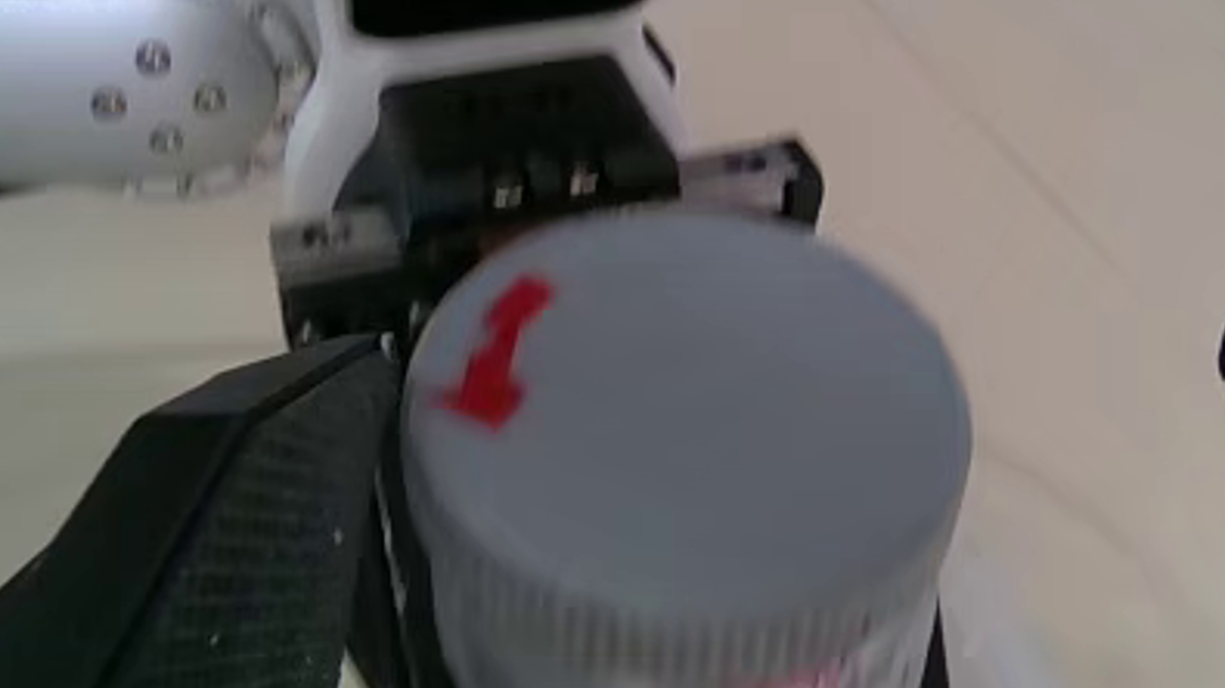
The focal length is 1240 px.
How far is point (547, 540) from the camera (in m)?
0.09
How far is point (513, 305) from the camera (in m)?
0.11
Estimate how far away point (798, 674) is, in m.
0.10
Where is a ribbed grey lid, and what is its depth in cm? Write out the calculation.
Location: (690, 469)
Opposite edges: (407, 444), (969, 444)
Apparent size = 969 - 407 = 562 px
Actual size ≈ 4.7 cm
Depth = focal length * actual size / apparent size = 1240 * 4.7 / 562 = 10.4 cm
